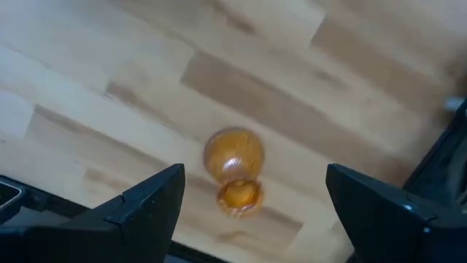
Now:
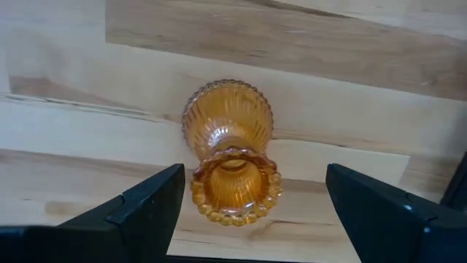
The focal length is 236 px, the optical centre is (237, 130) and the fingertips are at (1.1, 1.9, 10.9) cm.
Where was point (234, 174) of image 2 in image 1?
[238, 189]
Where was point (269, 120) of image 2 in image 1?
[262, 161]
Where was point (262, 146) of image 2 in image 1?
[254, 177]
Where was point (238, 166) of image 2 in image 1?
[240, 185]
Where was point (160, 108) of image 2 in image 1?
[195, 132]
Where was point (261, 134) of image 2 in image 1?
[256, 169]
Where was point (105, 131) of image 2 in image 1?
[152, 134]
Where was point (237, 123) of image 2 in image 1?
[245, 159]
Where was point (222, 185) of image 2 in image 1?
[233, 192]
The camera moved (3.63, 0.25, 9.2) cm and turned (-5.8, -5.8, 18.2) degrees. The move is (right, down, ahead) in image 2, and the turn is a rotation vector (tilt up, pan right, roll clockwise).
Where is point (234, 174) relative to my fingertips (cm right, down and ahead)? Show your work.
In image 1: (238, 189)
Lens distortion: small
With the camera's turn undone = (238, 189) rotated by (5.8, 5.8, -18.2) degrees = (276, 158)
Shift in x = 276 - 234 = 42 px
Pixels from centre = 276 - 237 = 39 px
Depth = (focal length * move right - pixels from centre * move ahead) / shift = (236 * 3.63 - 39 * 9.2) / 42 = (856.68 - 358.8) / 42 = 497.88 / 42 = 11.9 cm
Right of the camera = (x - centre x) * depth / focal length = (234 - 237) * 11.9 / 236 = -0.2 cm
Down from the camera = (y - centre y) * depth / focal length = (174 - 130) * 11.9 / 236 = 2.2 cm
Offset = (right, down, depth) - fingertips = (-0.2, 2.2, 11.9) - (1.1, 1.9, 10.9) = (-1.3, 0.3, 1.0) cm
If I closed now, would that point be between the fingertips? maybe
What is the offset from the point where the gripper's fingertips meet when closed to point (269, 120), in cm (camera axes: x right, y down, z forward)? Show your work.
In image 1: (262, 161)
Lens distortion: small
With the camera's turn undone = (262, 161) rotated by (5.8, 5.8, -18.2) degrees = (291, 124)
Shift in x = 291 - 269 = 22 px
Pixels from centre = 291 - 237 = 54 px
Depth = (focal length * move right - pixels from centre * move ahead) / shift = (236 * 3.63 - 54 * 9.2) / 22 = (856.68 - 496.8) / 22 = 359.88 / 22 = 16.4 cm
Right of the camera = (x - centre x) * depth / focal length = (269 - 237) * 16.4 / 236 = 2.2 cm
Down from the camera = (y - centre y) * depth / focal length = (120 - 130) * 16.4 / 236 = -0.7 cm
Offset = (right, down, depth) - fingertips = (2.2, -0.7, 16.4) - (1.1, 1.9, 10.9) = (1.1, -2.6, 5.5) cm
If I closed now, would that point be between the fingertips? no
